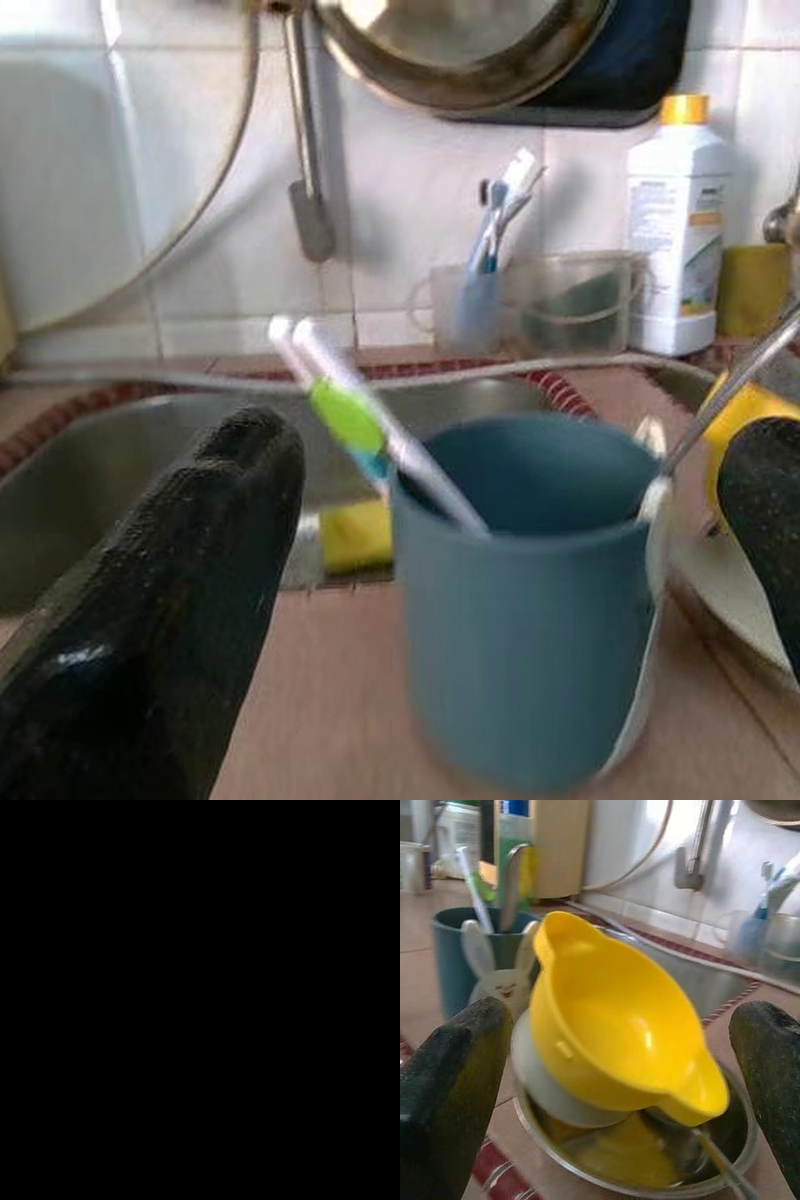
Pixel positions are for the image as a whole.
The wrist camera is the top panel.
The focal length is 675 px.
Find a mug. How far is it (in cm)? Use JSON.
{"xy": [537, 602], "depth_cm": 16.8}
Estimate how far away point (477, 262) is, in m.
0.602
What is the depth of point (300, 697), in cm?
23.6
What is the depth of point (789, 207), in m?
0.671
